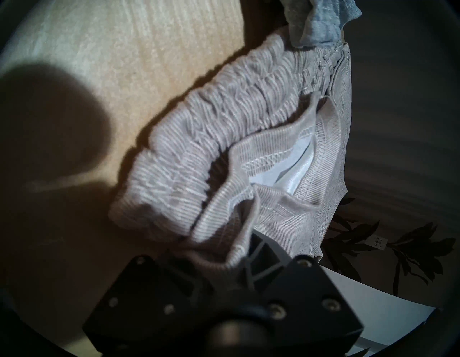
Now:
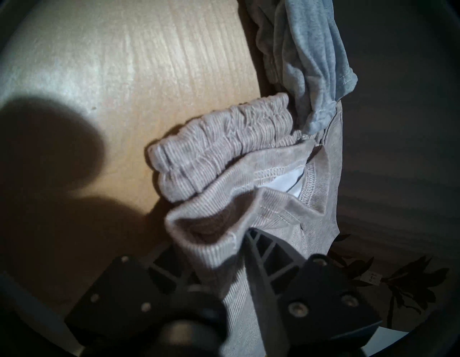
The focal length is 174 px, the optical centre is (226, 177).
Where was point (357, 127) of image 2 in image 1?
[364, 84]
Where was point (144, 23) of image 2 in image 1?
out of view
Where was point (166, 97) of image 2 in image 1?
moved
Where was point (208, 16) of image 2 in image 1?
out of view
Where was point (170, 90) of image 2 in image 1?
moved
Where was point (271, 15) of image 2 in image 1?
out of view
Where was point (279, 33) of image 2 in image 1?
out of view
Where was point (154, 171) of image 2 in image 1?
moved
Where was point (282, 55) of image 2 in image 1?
out of view
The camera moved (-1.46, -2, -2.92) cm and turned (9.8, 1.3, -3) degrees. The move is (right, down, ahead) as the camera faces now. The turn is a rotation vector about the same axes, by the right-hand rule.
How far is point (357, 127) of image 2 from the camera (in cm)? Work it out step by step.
Match in image 1: (364, 84)
Lens distortion: too large to triangulate
Depth by eye ≈ 76.8 cm
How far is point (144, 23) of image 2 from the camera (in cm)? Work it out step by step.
Match in image 1: out of view, so can't triangulate
Depth by eye ≈ 6.4 cm
